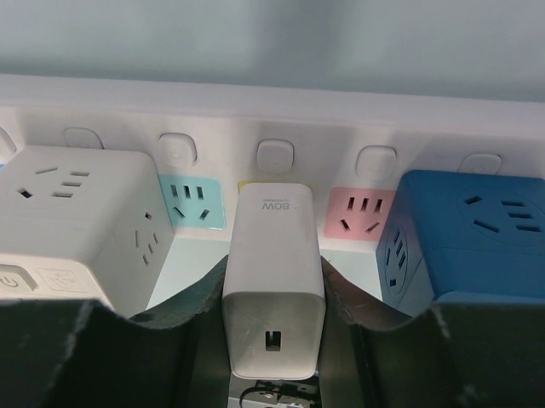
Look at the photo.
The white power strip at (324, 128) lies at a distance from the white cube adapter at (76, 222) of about 8.9 cm.
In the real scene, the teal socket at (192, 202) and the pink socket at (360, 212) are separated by 7.5 cm, point to point.
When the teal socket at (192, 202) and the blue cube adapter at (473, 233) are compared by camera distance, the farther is the teal socket.
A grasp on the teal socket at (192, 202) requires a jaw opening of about 2.6 cm.
